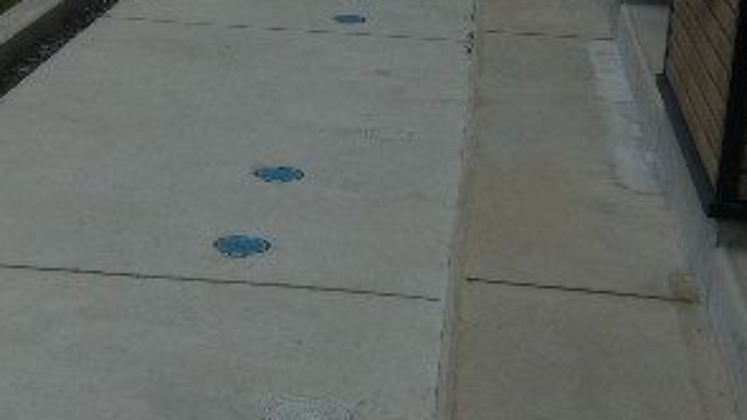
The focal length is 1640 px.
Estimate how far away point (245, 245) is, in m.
4.460
